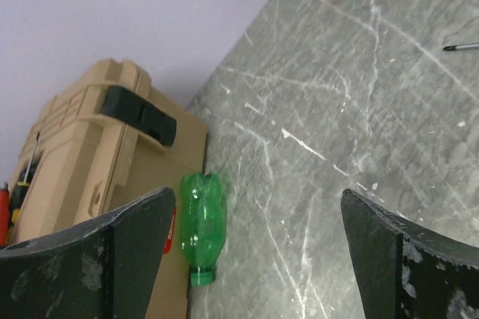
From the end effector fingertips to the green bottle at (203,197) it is 28.8 centimeters.
